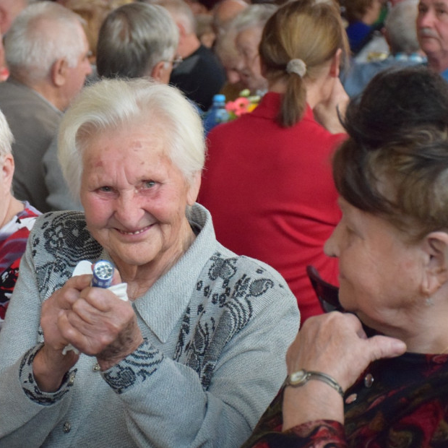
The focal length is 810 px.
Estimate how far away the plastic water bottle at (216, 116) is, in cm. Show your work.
Endpoints: (224, 95), (206, 133)
True span ≈ 23.3 cm
Span in the image = √((224 − 206)² + (133 − 95)²) = 42 px
Distance from the camera = focal length × true span ÷ span in the image = 810 × 23.3 ÷ 42 = 449.4 cm
